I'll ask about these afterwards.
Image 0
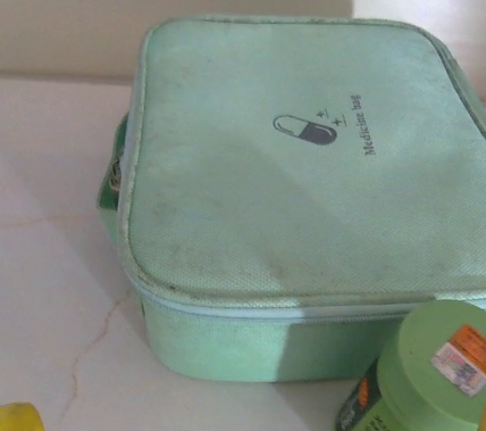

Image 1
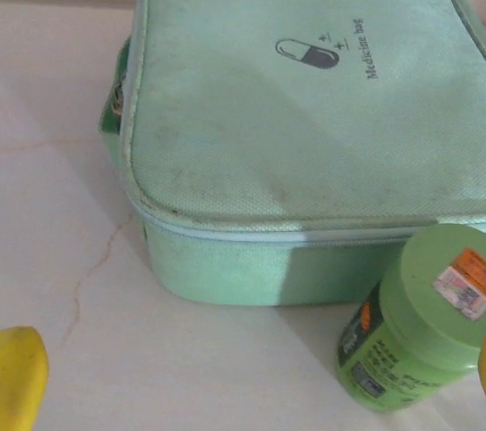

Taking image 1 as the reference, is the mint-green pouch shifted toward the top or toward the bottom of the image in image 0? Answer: Toward the bottom
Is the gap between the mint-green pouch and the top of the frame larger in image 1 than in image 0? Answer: No
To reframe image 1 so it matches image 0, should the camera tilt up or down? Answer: Up
